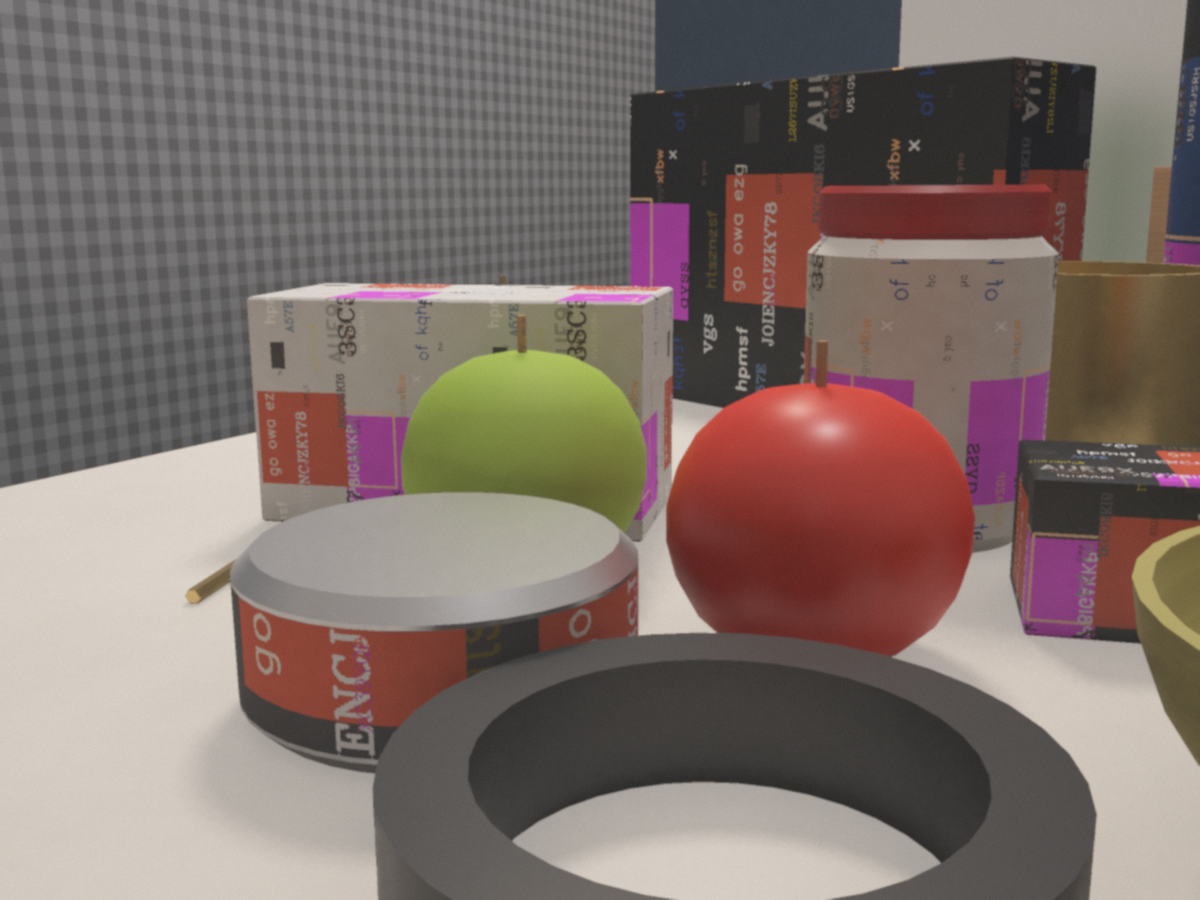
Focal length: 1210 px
depth to the jar located at (943, 318): 33.7 cm
distance from the surface at (910, 486) to the jar located at (943, 318): 10.7 cm
which nearer the surface at (338, 483) vs the surface at (429, 281): The surface at (338, 483)
est. distance the surface at (577, 621) to the can located at (413, 608): 3.1 cm
lens-to-can located at (413, 608) distance: 21.6 cm
